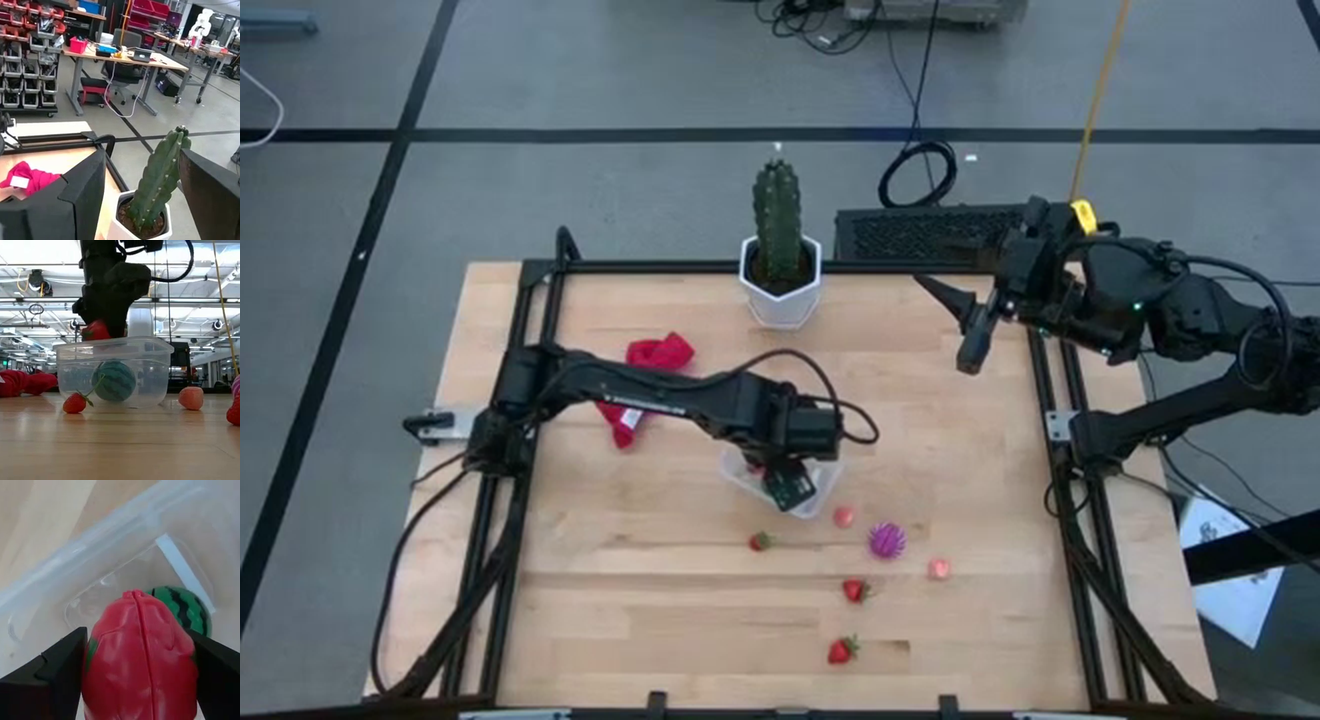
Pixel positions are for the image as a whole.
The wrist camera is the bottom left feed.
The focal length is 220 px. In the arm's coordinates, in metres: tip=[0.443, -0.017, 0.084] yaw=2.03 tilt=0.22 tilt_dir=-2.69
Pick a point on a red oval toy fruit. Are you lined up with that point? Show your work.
Red oval toy fruit: pixel (139, 657)
Where the gripper would land: (137, 640)
Offset right in the image: about -0.002 m
Offset up in the image: about 0.004 m
Image right, in the arm's axes = (cos(yaw), sin(yaw)) = (cos(2.03), sin(2.03)) = (-0.443, 0.896)
Image up, in the arm's axes = (-sin(yaw), cos(yaw)) = (-0.896, -0.443)
Move = offset right * image right + offset up * image up = -0.002 * (-0.443, 0.896) + 0.004 * (-0.896, -0.443) = (-0.003, -0.004) m
Target = tip + move = (0.443, -0.017) + (-0.003, -0.004) = (0.440, -0.021) m
Length of the move = sqrt((-0.003)^2 + (-0.004)^2) = 0.005 m
Lined up (within 0.02 m)? 0.005 < 0.02, so yes
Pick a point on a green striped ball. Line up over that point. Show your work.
Green striped ball: pixel (182, 606)
Where the gripper would land: (137, 640)
Offset right in the image: about 0.033 m
Offset up in the image: about 0.011 m
Image right, in the arm's axes = (cos(yaw), sin(yaw)) = (cos(2.03), sin(2.03)) = (-0.443, 0.896)
Image up, in the arm's axes = (-sin(yaw), cos(yaw)) = (-0.896, -0.443)
Move = offset right * image right + offset up * image up = 0.033 * (-0.443, 0.896) + 0.011 * (-0.896, -0.443) = (-0.024, 0.025) m
Target = tip + move = (0.443, -0.017) + (-0.024, 0.025) = (0.419, 0.008) m
Length of the move = sqrt((-0.024)^2 + 0.025^2) = 0.035 m
Already lined up (within 0.02 m)? 0.035 >= 0.02, so no
